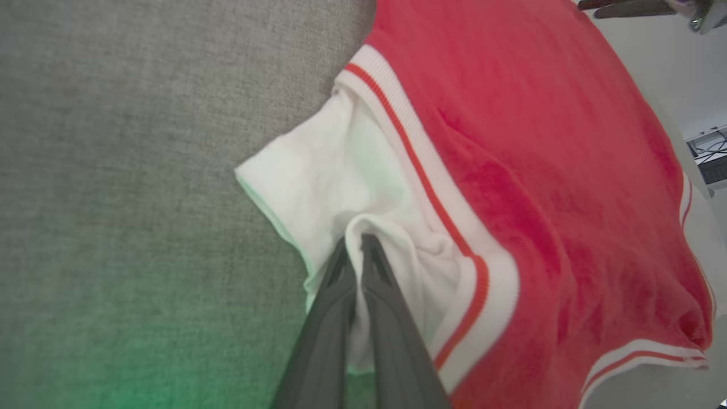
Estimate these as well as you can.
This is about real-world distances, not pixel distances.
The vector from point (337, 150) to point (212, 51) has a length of 2 in.
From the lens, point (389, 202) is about 4 in away.
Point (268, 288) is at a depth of 3 in.
